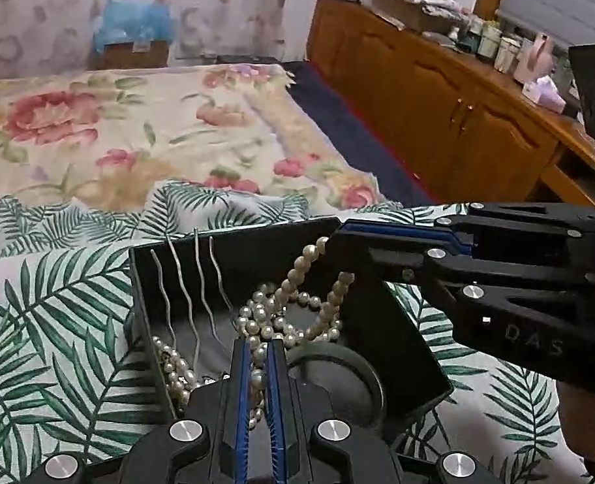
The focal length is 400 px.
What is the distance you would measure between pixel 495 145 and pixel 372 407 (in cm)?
132.2

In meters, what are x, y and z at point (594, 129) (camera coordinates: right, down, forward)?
(0.129, -0.049, 0.134)

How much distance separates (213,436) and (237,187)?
0.74 meters

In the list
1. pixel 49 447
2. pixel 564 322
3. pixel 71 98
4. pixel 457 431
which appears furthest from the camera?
pixel 71 98

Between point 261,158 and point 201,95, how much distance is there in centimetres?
35.8

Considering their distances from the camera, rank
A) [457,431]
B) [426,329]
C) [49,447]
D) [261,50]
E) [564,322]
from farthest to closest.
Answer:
[261,50]
[426,329]
[457,431]
[49,447]
[564,322]

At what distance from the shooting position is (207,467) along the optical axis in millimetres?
72

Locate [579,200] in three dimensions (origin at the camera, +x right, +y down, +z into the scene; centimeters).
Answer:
(89.2, -13.3, 103.5)

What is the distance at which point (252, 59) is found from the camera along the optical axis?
1987 millimetres

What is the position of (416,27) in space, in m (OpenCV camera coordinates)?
(0.522, -0.905, 1.480)

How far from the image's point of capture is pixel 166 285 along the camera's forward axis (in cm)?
20.0

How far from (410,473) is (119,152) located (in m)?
0.88

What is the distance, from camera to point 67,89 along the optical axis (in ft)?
3.17

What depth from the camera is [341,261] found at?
16.9cm

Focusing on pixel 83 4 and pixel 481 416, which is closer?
pixel 481 416

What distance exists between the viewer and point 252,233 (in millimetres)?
221

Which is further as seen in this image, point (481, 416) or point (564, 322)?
point (481, 416)

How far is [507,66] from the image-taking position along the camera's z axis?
140.8 centimetres

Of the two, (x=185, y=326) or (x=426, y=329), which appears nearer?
(x=185, y=326)

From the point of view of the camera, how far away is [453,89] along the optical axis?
138.4cm

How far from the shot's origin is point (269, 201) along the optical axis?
2.316 feet

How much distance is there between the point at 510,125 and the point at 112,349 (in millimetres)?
1389

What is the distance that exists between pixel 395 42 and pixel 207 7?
0.92 metres
